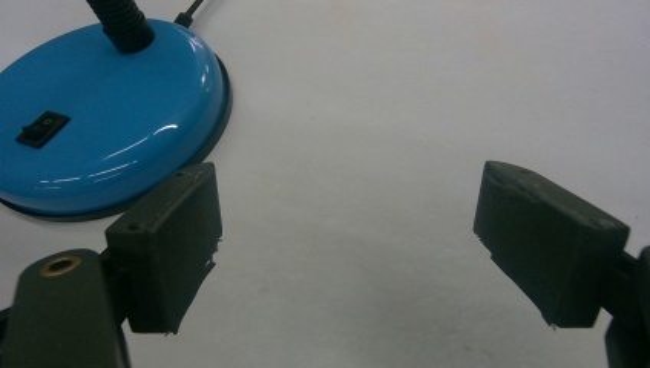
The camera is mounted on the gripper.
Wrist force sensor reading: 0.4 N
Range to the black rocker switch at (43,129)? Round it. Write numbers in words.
sixteen centimetres
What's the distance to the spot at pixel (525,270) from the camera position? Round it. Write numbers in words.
eight centimetres
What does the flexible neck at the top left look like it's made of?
It looks like ribbed black plastic or rubber, though it could be coated metal.
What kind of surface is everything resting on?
A plain, light grey or whitish flat surface
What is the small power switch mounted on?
The switch is on top of the round blue base.
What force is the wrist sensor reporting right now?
0.4 N
